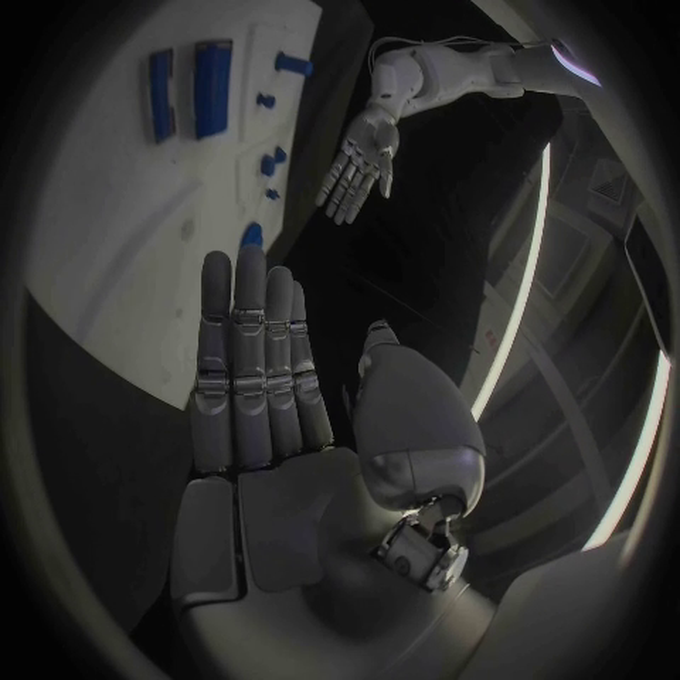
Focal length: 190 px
How much is the distance from the surface at (230, 237) to the surface at (190, 187)?
A. 0.089 m
B. 0.163 m
Answer:
A
Tell me which of the surface at (285, 231) and the surface at (214, 148) is more distant from the lens.
A. the surface at (214, 148)
B. the surface at (285, 231)
Answer:
B
Which one is farther, camera-wise: the surface at (245, 221) or the surface at (189, 163)?
A. the surface at (189, 163)
B. the surface at (245, 221)
Answer:
B
Distance from the surface at (214, 148) to the surface at (245, 221)?
A. 0.108 m
B. 0.052 m
Answer:
A
